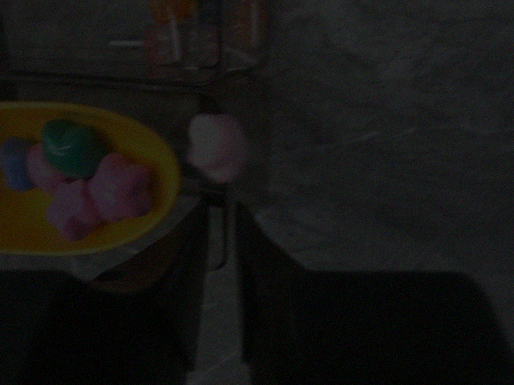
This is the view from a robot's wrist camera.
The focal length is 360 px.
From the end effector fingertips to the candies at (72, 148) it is 6 cm.
